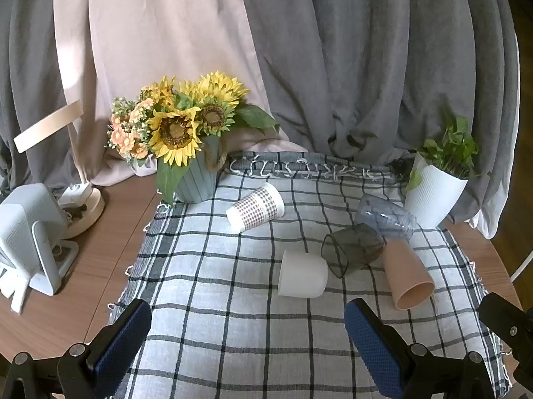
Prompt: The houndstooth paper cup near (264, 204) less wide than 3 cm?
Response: Nope.

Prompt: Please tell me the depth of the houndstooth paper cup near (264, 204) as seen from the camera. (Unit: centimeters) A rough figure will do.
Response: 42 cm.

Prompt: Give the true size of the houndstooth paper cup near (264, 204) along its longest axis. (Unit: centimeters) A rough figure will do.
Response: 11 cm.

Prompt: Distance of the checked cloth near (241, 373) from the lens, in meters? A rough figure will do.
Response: 0.27 m.

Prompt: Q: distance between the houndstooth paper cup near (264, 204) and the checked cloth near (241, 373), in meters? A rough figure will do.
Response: 0.28 m.

